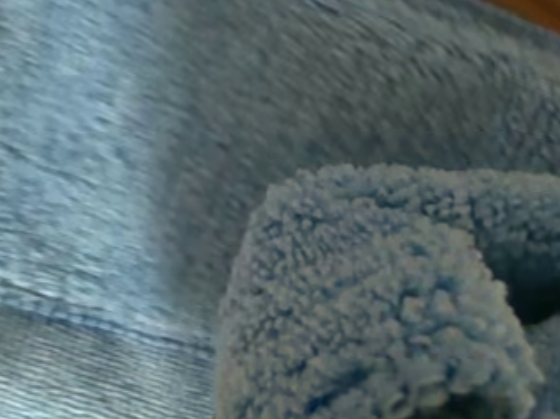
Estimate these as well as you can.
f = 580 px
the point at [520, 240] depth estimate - 11.0 cm
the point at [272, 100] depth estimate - 11.4 cm
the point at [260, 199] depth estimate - 11.7 cm
